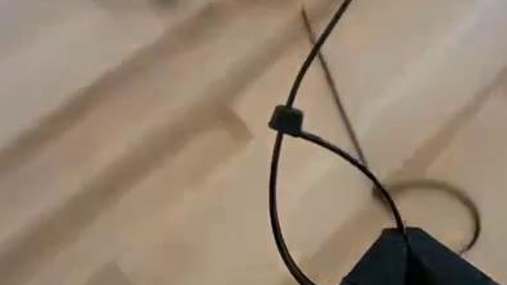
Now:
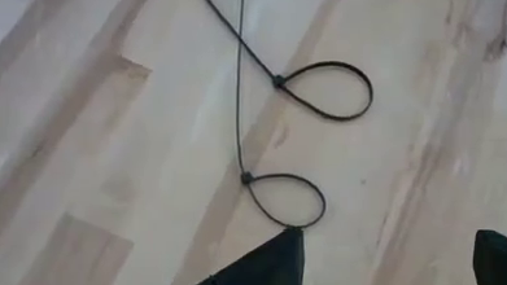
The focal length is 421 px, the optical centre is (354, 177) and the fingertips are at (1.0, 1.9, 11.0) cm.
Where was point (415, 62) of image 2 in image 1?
out of view
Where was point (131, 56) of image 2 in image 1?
[241, 113]
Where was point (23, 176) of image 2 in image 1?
[87, 208]
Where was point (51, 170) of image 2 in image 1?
[116, 210]
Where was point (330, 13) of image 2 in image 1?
[453, 135]
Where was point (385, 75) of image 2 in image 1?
[501, 218]
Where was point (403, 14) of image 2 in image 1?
out of view
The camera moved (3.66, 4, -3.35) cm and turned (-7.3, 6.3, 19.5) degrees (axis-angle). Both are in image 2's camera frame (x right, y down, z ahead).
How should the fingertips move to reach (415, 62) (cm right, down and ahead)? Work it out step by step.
Match in image 1: out of view, so can't triangulate
Depth ≈ 31.0 cm
Right of the camera = (x - centre x) × depth / focal length = (415 - 354) × 31.0 / 421 = 4.5 cm
Down from the camera = (y - centre y) × depth / focal length = (62 - 177) × 31.0 / 421 = -8.5 cm
Offset = (right, down, depth) - fingertips = (4.5, -8.5, 31.0) - (1.0, 1.9, 11.0) = (3.5, -10.4, 20.0) cm
Between the fingers? no
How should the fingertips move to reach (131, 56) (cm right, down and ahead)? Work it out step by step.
Match in image 1: (241, 113)
Lens distortion: small
Without the rotation = (241, 113) rotated by (7.3, -6.3, -19.5) degrees = (162, 107)
Parallax in y = 107 - 56 = 51 px
Pixels from centre = 107 - 177 = -70 px
Depth = (focal length × move down - pixels from centre × move ahead) / parallax = (421 × 4 - (-70) × (-3.35)) / 51 = (1684 - 234.5) / 51 = 1449.5 / 51 = 28.4 cm
Right of the camera ≈ -15.2 cm
Down from the camera ≈ -8.3 cm
Offset = (right, down, depth) - fingertips = (-15.2, -8.3, 28.4) - (1.0, 1.9, 11.0) = (-16.2, -10.2, 17.4) cm
Between the fingers? no
